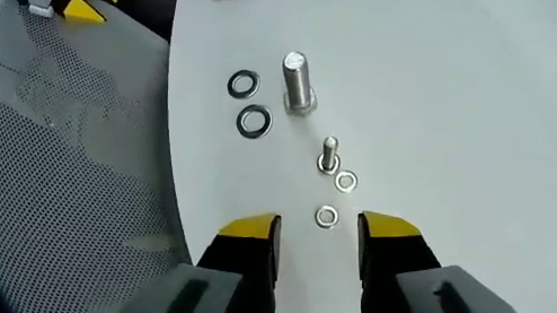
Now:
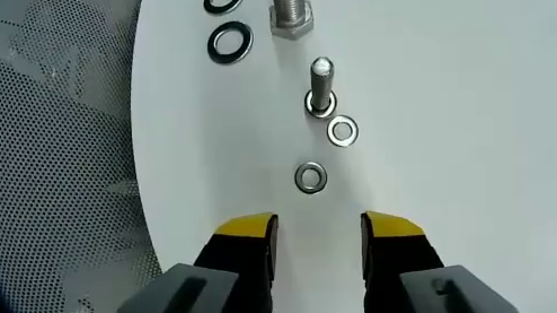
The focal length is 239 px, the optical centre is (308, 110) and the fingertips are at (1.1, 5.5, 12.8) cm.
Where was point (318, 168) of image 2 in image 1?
[331, 209]
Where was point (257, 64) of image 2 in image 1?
[277, 137]
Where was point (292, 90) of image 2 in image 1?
[306, 155]
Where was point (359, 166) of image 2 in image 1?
[360, 205]
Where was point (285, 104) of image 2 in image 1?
[302, 165]
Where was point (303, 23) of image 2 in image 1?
[310, 104]
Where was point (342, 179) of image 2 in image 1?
[349, 216]
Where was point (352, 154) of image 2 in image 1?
[355, 196]
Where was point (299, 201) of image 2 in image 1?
[317, 234]
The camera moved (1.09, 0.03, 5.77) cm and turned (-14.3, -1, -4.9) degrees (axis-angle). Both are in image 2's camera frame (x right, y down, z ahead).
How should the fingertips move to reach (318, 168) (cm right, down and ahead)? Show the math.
Same point in image 1: (331, 209)
Lens distortion: too large to triangulate
Depth by eye ≈ 14.1 cm
Right of the camera = (x − centre x) × depth / focal length = (318 − 308) × 14.1 / 239 = 0.6 cm
Down from the camera = (y − centre y) × depth / focal length = (168 − 110) × 14.1 / 239 = 3.4 cm
From the fingertips = (right, down, depth) − fingertips = (0.6, 3.4, 14.1) − (1.1, 5.5, 12.8) = (-0.5, -2.1, 1.3) cm
Between the fingers? no
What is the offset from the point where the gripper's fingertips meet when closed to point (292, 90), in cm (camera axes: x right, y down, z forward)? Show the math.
Same point in image 1: (306, 155)
Lens distortion: small
Without the rotation = (306, 155) rotated by (14.3, 1, 4.9) degrees = (309, 95)
Shift in x = 309 − 292 = 17 px
Pixels from centre = 309 − 308 = 1 px
Depth = (focal length × move right − pixels from centre × move ahead) / shift = (239 × 1.09 − 1 × 5.77) / 17 = (260.51 − 5.77) / 17 = 254.74 / 17 = 15.0 cm
Right of the camera = (x − centre x) × depth / focal length = (292 − 308) × 15.0 / 239 = -1.0 cm
Down from the camera = (y − centre y) × depth / focal length = (90 − 110) × 15.0 / 239 = -1.3 cm
From the fingertips = (right, down, depth) − fingertips = (-1.0, -1.3, 15.0) − (1.1, 5.5, 12.8) = (-2.1, -6.8, 2.2) cm
Between the fingers? no
